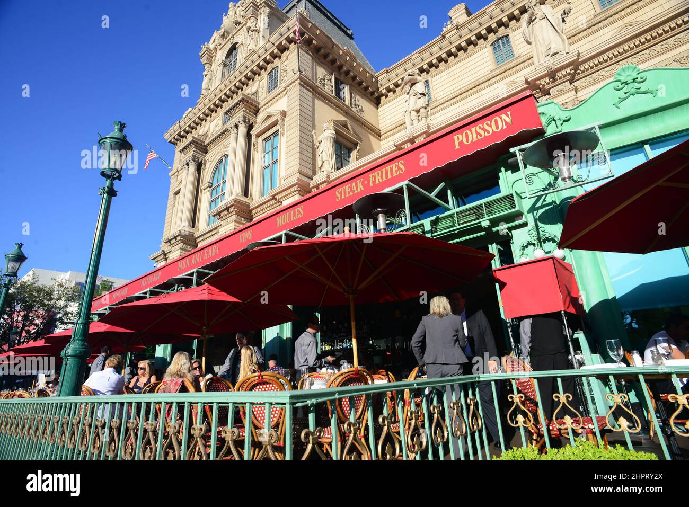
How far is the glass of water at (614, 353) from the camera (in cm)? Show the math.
Endpoints: (613, 339), (618, 366)
Real size ≈ 28.6 cm
Size in the image = √((618 - 613)² + (366 - 339)²) = 27 px
Focal length ≈ 350 px
Distance from the camera = focal length · real size / size in the image = 350 · 28.6 / 27 = 370.7 cm
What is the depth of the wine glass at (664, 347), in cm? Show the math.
Endpoints: (667, 342), (662, 357)
Real size ≈ 19.2 cm
Size in the image = √((667 - 662)² + (357 - 342)²) = 16 px
Distance from the camera = focal length · real size / size in the image = 350 · 19.2 / 16 = 420.0 cm
